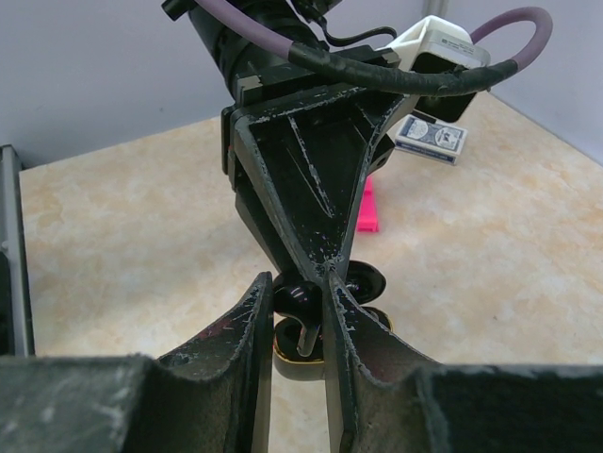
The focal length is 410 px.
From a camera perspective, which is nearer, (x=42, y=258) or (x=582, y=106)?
(x=42, y=258)

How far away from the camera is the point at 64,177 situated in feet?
1.750

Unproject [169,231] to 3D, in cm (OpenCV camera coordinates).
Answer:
(-15.1, 0.6, 47.0)

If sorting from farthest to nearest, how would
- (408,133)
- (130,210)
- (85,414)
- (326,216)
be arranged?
(408,133) > (130,210) > (326,216) > (85,414)

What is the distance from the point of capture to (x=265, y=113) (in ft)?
0.582

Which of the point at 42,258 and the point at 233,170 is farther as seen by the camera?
the point at 42,258

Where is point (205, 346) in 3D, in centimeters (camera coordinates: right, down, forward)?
(-1.8, 2.3, 7.8)

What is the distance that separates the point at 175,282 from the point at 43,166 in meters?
0.286

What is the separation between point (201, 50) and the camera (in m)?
0.612

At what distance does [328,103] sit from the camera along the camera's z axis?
7.33 inches

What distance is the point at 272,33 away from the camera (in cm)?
16.3

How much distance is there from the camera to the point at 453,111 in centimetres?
24.5

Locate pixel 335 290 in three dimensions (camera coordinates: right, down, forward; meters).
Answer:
(0.011, 0.020, 0.125)

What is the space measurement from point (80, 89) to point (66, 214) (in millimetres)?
198

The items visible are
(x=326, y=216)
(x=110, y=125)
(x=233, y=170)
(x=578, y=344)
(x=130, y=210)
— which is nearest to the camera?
(x=326, y=216)

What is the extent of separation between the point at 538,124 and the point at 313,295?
2.194 ft

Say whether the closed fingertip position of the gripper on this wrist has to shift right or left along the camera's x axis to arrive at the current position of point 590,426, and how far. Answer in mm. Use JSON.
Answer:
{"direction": "right", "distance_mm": 23}

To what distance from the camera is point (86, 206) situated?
49.9 centimetres

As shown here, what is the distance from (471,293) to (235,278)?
243mm

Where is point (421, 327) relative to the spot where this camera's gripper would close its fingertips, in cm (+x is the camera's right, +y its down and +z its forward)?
(11.5, 7.4, 23.7)

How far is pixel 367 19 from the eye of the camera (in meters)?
0.699

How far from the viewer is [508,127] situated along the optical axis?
0.605 m

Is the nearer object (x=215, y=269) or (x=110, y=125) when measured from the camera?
(x=215, y=269)

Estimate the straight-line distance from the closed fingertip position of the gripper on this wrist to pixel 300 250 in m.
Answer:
0.022

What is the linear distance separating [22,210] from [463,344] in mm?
523

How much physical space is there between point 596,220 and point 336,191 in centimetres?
45.1

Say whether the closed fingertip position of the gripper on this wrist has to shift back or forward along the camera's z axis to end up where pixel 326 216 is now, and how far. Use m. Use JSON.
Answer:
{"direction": "forward", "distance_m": 0.026}
